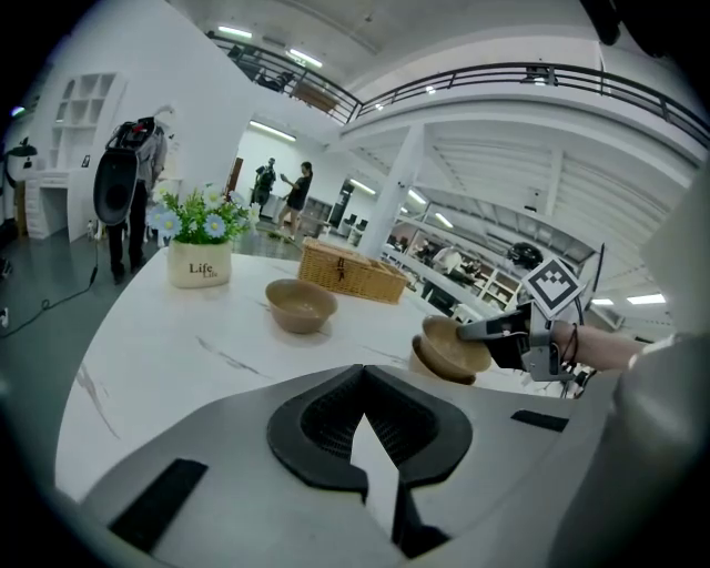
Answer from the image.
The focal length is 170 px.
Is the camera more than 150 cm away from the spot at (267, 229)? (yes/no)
yes
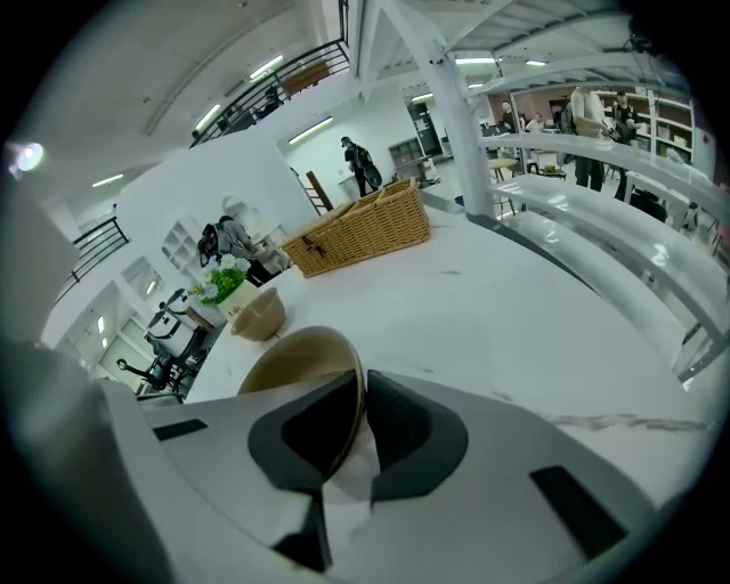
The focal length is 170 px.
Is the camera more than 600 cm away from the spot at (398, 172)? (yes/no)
no
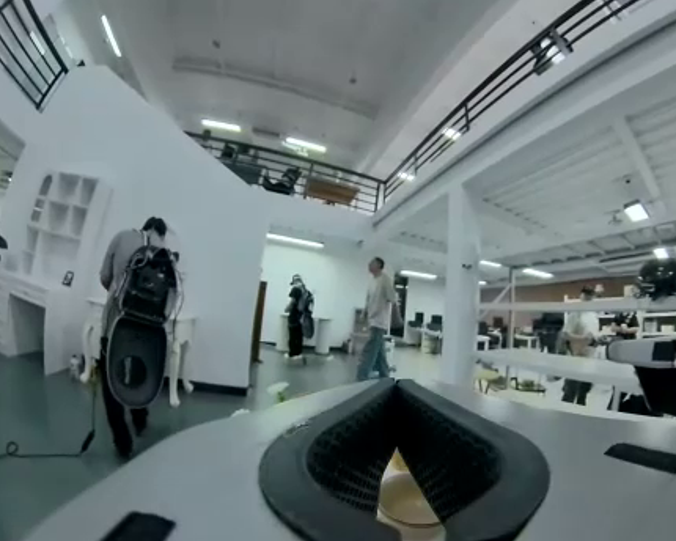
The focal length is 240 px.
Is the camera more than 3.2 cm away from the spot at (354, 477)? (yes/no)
yes
